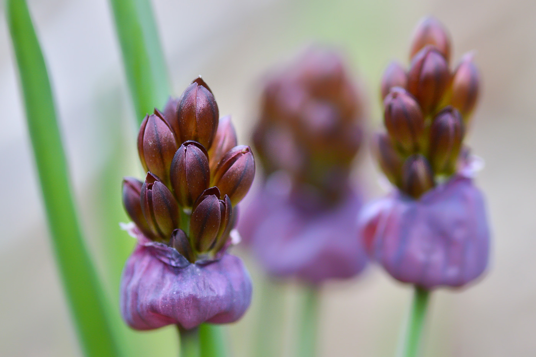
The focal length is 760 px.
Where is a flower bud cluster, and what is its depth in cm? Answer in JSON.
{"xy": [188, 175], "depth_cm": 9.4}
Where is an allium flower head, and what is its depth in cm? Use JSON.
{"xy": [427, 169], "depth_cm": 11.7}
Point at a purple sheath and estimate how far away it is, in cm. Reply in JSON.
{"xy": [181, 288], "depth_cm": 9.4}
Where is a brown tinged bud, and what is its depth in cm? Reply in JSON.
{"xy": [198, 113], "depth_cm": 9.4}
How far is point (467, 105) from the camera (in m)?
0.12
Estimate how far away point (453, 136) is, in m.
0.11
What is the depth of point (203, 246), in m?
0.10
